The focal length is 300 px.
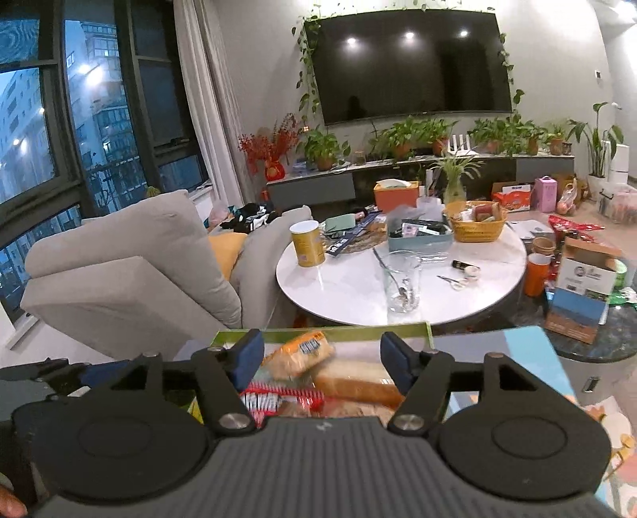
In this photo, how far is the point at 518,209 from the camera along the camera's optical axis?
1.879m

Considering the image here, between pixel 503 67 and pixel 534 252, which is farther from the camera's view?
pixel 503 67

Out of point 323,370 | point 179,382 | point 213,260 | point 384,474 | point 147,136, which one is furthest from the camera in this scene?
point 147,136

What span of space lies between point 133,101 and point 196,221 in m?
1.542

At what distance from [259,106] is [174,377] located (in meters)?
2.531

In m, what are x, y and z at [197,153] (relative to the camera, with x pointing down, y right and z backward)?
(-0.884, -1.000, -2.082)

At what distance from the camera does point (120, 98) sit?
126.8 cm

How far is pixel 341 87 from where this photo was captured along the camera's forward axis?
6.589ft

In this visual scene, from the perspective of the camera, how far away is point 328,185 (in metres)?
2.220

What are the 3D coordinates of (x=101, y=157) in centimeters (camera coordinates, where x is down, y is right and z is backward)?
(-58.6, -120.8, -119.9)

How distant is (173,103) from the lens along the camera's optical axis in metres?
1.750

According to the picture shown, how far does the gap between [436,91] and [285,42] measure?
4.149 ft

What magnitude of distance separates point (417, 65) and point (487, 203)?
5.675 ft

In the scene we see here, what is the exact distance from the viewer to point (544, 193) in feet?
5.705

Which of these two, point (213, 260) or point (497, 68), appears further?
point (497, 68)

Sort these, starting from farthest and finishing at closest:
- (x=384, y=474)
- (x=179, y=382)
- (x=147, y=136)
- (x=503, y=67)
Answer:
(x=503, y=67) > (x=147, y=136) > (x=179, y=382) > (x=384, y=474)

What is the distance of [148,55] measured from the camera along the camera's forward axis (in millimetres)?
1385

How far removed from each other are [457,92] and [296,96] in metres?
1.298

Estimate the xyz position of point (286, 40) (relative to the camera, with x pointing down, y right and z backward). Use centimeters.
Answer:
(-180.3, -29.4, -187.4)

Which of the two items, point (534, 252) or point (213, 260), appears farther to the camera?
point (534, 252)

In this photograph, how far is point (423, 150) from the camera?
2.067 meters

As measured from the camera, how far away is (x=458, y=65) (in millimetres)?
1761

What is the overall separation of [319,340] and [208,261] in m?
0.346
